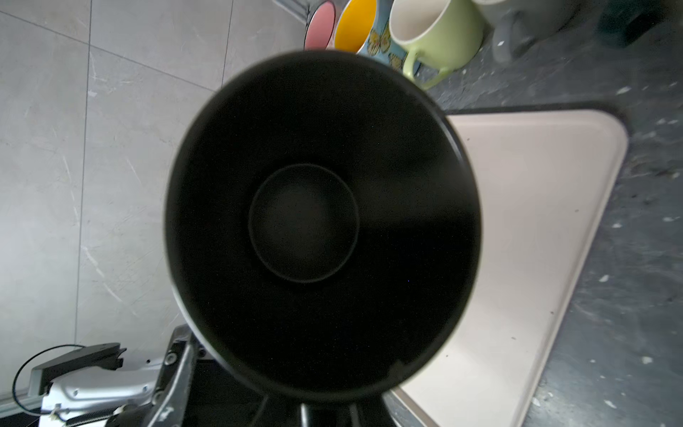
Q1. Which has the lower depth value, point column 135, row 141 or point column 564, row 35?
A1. Point column 564, row 35

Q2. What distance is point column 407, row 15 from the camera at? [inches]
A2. About 11.6 inches

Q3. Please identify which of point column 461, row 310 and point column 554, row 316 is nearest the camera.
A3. Point column 461, row 310

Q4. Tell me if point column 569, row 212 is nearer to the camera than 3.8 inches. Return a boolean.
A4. False

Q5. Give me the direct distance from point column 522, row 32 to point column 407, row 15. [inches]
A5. About 5.0 inches

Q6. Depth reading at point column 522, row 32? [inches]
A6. About 9.1 inches

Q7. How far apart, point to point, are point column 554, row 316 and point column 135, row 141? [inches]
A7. About 31.0 inches

